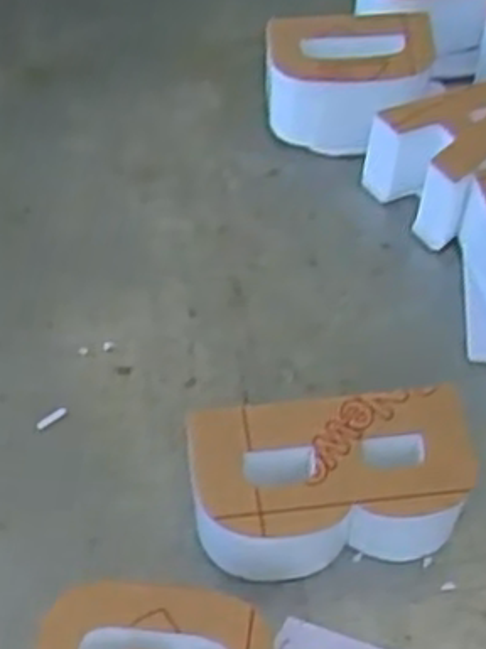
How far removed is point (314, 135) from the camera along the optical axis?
613mm

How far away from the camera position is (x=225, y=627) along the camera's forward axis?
0.393 metres

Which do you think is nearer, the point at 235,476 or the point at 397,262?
the point at 235,476

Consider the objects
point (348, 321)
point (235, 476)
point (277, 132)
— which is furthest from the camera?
point (277, 132)

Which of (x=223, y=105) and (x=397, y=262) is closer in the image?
(x=397, y=262)

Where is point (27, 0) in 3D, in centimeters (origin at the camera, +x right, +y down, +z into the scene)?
(-15.4, -23.0, 82.6)

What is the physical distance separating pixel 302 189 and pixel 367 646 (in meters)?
0.259

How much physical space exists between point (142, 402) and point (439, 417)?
13.5 centimetres

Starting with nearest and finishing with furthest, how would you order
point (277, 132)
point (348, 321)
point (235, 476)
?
point (235, 476) < point (348, 321) < point (277, 132)

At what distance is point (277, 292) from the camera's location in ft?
1.810

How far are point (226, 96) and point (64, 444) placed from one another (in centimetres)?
25.2

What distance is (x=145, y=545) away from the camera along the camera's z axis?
0.465 metres

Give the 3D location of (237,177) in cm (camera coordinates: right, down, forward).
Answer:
(-0.4, -7.7, 60.8)

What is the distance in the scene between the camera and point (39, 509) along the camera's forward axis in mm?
472

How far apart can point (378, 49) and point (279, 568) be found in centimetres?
28.9

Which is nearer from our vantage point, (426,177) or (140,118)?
(426,177)

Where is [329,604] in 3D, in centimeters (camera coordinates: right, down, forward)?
(3.5, 11.2, 44.7)

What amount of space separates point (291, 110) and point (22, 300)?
0.176 m

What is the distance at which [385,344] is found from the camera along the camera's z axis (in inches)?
20.79

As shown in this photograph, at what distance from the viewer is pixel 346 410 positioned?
450mm

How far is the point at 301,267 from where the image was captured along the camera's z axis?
0.562 m

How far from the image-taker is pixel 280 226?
583 millimetres

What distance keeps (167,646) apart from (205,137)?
32.4 centimetres
